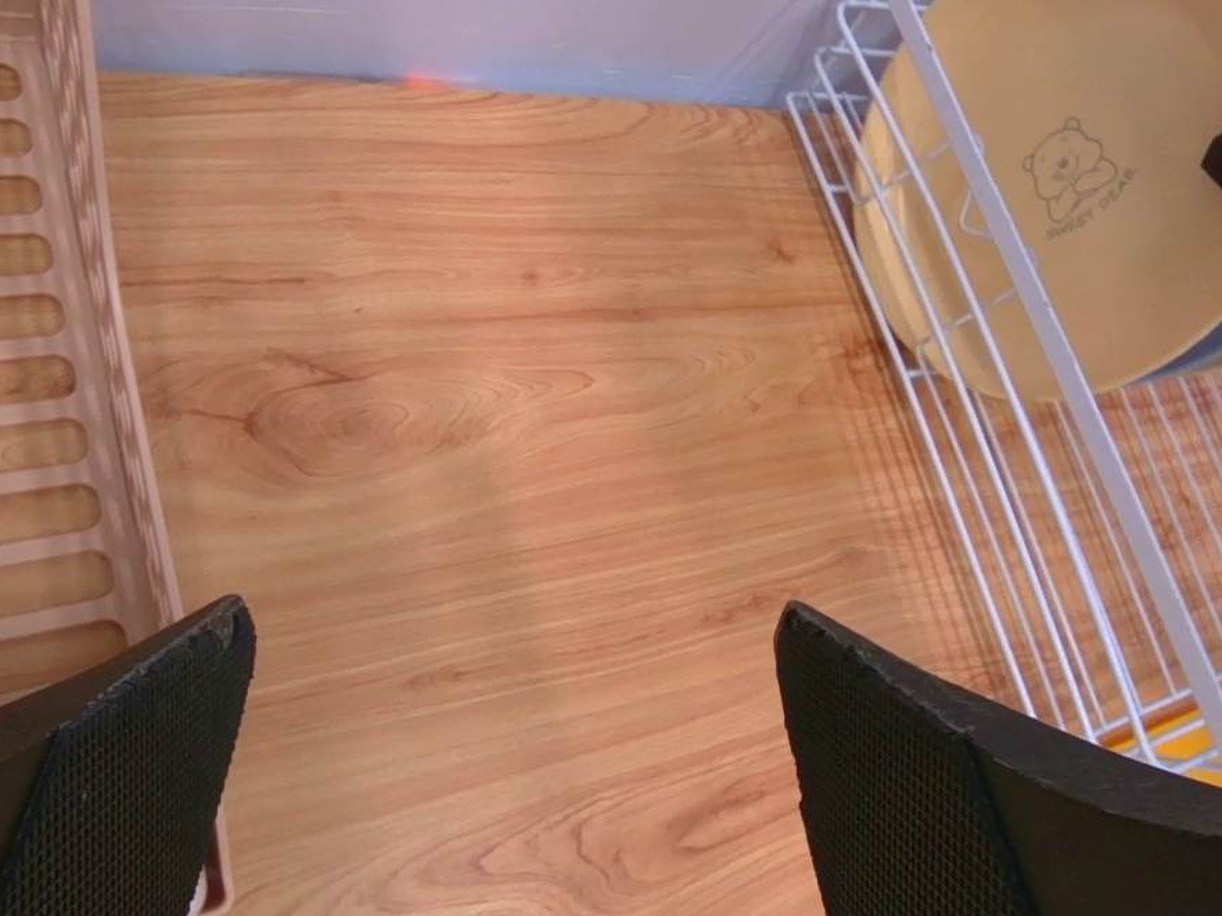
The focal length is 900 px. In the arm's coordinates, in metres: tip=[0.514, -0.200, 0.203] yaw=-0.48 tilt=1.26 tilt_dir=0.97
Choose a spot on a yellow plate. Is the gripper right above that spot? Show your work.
Yellow plate: at (1103, 85)
Spot straight below the gripper: (315, 736)
Offset right in the picture ≈ 0.293 m
Offset up in the picture ≈ 0.279 m
Picture right, in the arm's axes = (cos(yaw), sin(yaw)) = (cos(-0.48), sin(-0.48)) = (0.887, -0.462)
Picture up, in the arm's axes = (-sin(yaw), cos(yaw)) = (0.462, 0.887)
Move = offset right × picture right + offset up × picture up = 0.293 × (0.887, -0.462) + 0.279 × (0.462, 0.887) = (0.389, 0.112) m
Goal = tip + move = (0.514, -0.200) + (0.389, 0.112) = (0.903, -0.088) m
Length of the move = √(0.389² + 0.112²) = 0.405 m
Lined up (within 0.02 m)? 0.405 ≥ 0.02, so no
